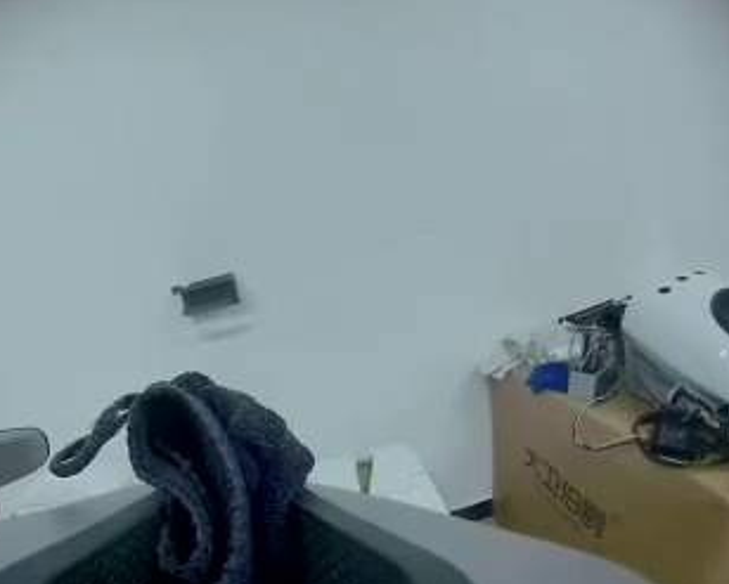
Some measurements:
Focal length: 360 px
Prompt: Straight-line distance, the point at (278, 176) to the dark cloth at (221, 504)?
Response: 103.0 centimeters

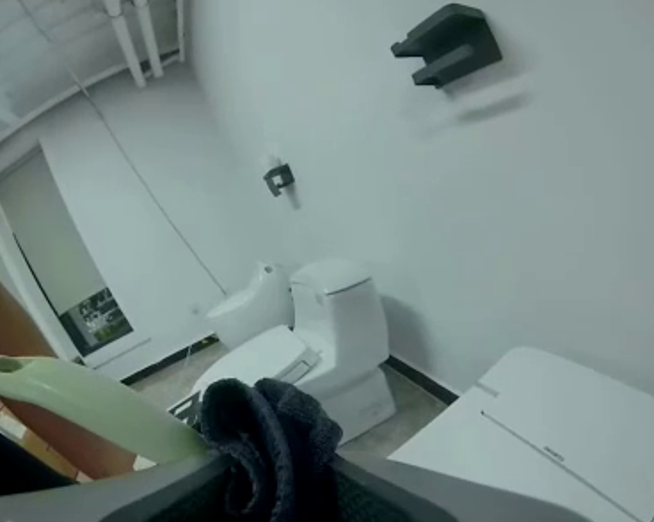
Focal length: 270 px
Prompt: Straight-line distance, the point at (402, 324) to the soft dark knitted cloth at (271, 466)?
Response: 106.0 centimeters

